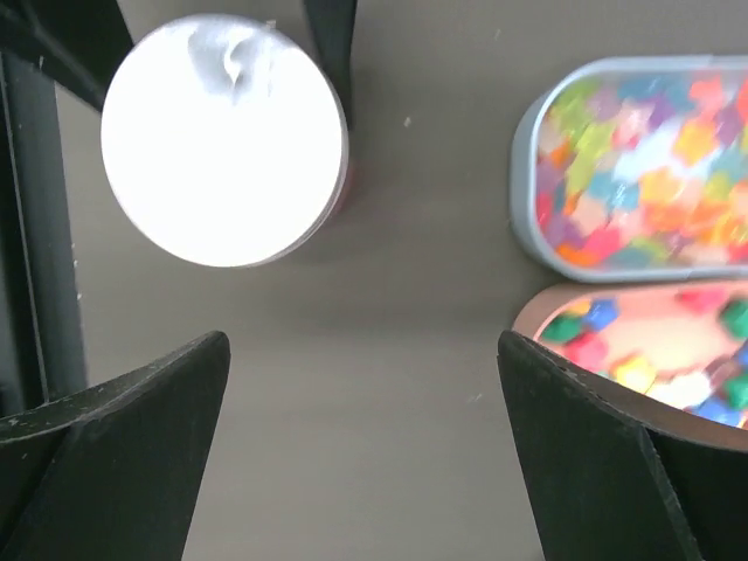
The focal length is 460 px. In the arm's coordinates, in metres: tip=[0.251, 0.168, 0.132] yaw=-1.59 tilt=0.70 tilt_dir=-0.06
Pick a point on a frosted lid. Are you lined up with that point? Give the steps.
Frosted lid: pixel (224, 140)
Where the gripper would land if lowered straight down: (357, 281)
Error right in the picture ~ -0.047 m
Error up in the picture ~ 0.067 m
Picture right, in the arm's axes = (cos(yaw), sin(yaw)) = (cos(-1.59), sin(-1.59)) = (-0.019, -1.000)
Picture up, in the arm's axes = (-sin(yaw), cos(yaw)) = (1.000, -0.019)
Move = error right * picture right + error up * picture up = -0.047 * (-0.019, -1.000) + 0.067 * (1.000, -0.019) = (0.068, 0.046) m
New position = tip + move = (0.251, 0.168) + (0.068, 0.046) = (0.319, 0.214) m
Length of the move = sqrt(0.068**2 + 0.046**2) = 0.082 m
Lined up (within 0.02 m)? 0.082 >= 0.02, so no
